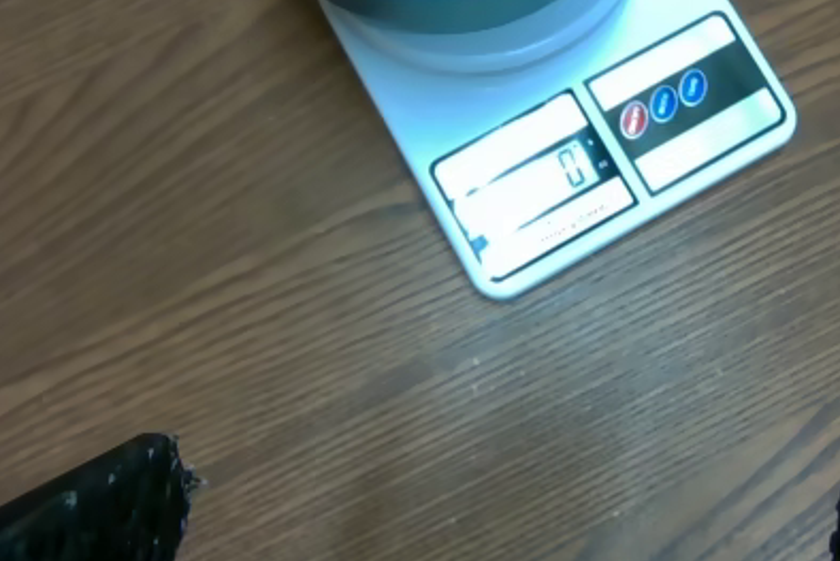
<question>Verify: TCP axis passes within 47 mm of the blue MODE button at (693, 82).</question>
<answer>No</answer>
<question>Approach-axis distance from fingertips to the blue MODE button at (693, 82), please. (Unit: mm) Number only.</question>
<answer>214</answer>
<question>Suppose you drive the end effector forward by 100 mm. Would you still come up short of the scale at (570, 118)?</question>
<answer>Yes</answer>
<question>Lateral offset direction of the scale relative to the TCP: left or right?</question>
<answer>right</answer>
